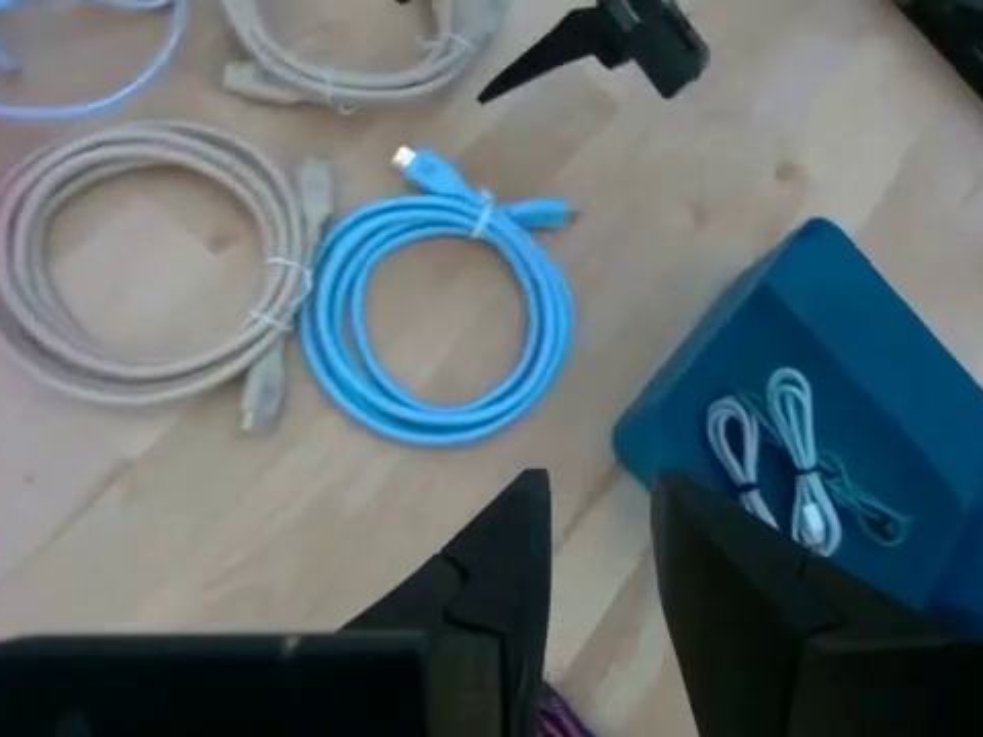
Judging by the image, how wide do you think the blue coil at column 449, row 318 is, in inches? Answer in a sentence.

The blue coil at column 449, row 318 measures 5.7 inches across.

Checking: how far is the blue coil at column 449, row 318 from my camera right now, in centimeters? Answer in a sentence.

The camera sees the blue coil at column 449, row 318 at a depth of 37.9 centimeters.

